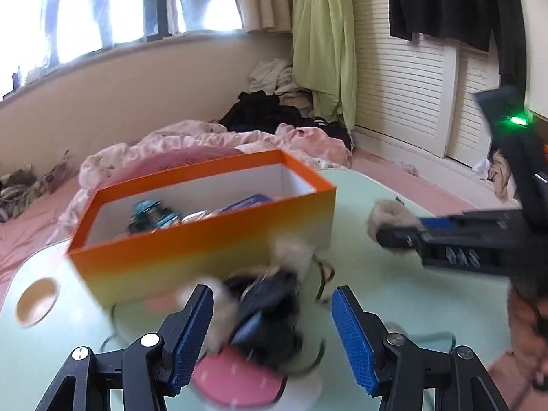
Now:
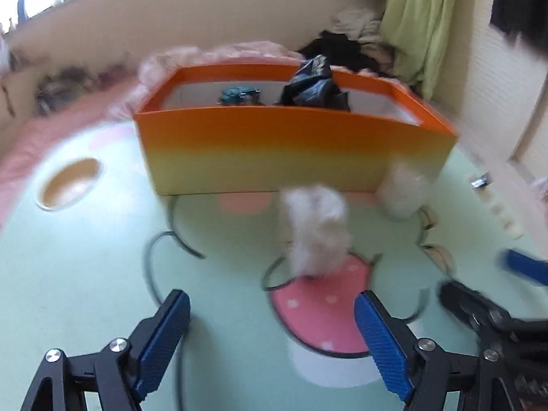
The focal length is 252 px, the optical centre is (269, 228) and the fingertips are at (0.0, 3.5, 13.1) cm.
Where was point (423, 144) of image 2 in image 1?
[303, 209]
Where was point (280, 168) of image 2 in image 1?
[183, 269]
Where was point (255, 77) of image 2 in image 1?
[160, 185]
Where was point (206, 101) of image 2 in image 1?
[122, 221]
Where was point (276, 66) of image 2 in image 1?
[175, 170]
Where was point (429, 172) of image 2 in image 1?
[315, 232]
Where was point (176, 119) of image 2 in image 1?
[96, 254]
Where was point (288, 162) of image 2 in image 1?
[192, 262]
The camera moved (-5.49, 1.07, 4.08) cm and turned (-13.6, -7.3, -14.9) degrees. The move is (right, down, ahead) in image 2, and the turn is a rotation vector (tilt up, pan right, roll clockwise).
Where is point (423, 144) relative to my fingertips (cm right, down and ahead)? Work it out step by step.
Match in image 1: (303, 209)
Lens distortion: too large to triangulate
Depth ≈ 14.8 cm
Right of the camera ≈ 11.0 cm
Down from the camera ≈ -6.0 cm
Offset = (right, down, depth) − fingertips = (11.0, -6.0, 14.8) − (0.0, 3.5, 13.1) = (11.0, -9.5, 1.7) cm
Is that point where the fingertips would close? no
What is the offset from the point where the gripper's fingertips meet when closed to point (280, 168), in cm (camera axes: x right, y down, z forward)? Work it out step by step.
Match in image 1: (183, 269)
Lens distortion: too large to triangulate
Depth ≈ 15.8 cm
Right of the camera = (x − centre x) × depth / focal length = (280 − 269) × 15.8 / 252 = 0.7 cm
Down from the camera = (y − centre y) × depth / focal length = (168 − 228) × 15.8 / 252 = -3.8 cm
Offset = (right, down, depth) − fingertips = (0.7, -3.8, 15.8) − (0.0, 3.5, 13.1) = (0.7, -7.3, 2.7) cm
Is that point where the fingertips would close? no
